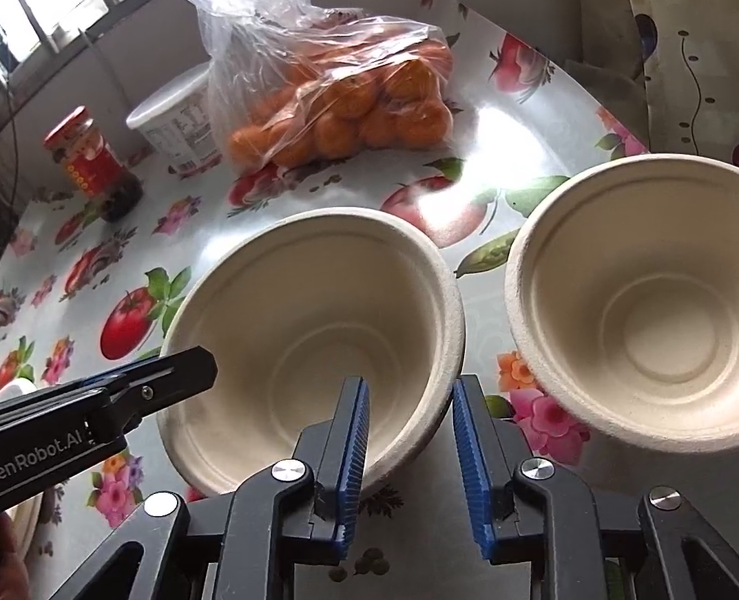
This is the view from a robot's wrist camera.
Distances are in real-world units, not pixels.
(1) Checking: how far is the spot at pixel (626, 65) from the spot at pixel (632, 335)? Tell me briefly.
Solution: I'd say 470mm.
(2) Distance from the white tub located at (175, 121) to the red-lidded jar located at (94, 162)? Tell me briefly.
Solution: They're about 118mm apart.
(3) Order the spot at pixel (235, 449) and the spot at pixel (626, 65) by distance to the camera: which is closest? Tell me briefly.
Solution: It looks like the spot at pixel (235, 449) is nearer.
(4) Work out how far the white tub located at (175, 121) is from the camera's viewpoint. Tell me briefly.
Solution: It's 361mm away.
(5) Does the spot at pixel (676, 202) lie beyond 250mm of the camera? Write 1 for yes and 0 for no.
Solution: 0
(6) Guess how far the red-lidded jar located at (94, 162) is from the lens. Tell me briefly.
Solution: Roughly 379mm.
